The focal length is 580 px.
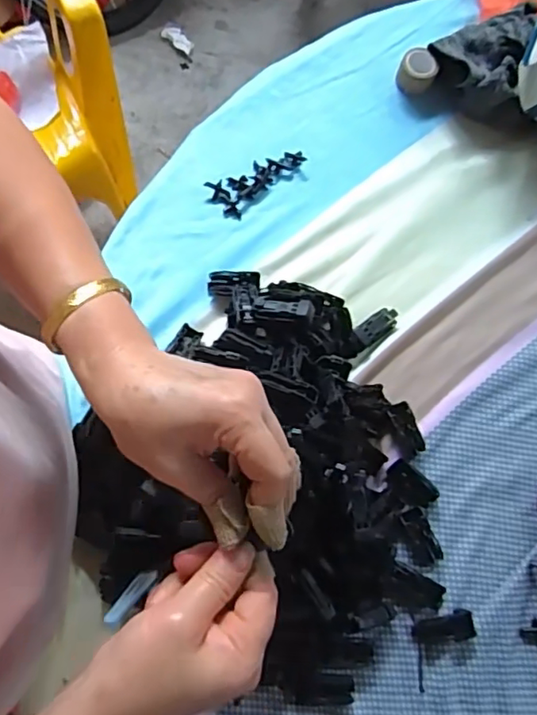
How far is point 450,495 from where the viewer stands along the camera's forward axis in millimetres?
511

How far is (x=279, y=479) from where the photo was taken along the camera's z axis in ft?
0.873

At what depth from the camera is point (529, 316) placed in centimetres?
56.1

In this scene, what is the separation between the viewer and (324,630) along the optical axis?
0.452 m

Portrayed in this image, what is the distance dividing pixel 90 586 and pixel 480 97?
584mm

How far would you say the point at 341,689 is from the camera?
450 mm

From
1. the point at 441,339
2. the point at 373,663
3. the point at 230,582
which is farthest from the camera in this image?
the point at 441,339

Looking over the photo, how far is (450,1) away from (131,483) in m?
0.623

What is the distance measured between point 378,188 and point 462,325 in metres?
0.160

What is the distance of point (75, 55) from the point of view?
0.984 metres

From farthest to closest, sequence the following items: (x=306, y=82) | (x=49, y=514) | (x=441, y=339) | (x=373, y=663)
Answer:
(x=306, y=82) → (x=441, y=339) → (x=373, y=663) → (x=49, y=514)

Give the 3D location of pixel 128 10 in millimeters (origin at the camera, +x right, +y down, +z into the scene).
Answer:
(-392, -963, 1625)

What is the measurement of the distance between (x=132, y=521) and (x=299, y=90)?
46.1 cm

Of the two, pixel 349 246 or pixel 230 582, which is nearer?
pixel 230 582

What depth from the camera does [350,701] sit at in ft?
1.470

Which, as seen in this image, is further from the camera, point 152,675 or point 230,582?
point 230,582

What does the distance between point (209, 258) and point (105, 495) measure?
0.235 m

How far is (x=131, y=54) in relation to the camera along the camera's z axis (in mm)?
1694

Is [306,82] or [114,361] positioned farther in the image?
[306,82]

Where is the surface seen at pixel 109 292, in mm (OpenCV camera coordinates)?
(-85, -35, 308)

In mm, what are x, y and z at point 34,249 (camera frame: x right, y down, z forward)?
(-122, -56, 301)

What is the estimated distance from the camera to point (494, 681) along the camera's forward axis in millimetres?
473

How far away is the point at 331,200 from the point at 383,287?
106 mm
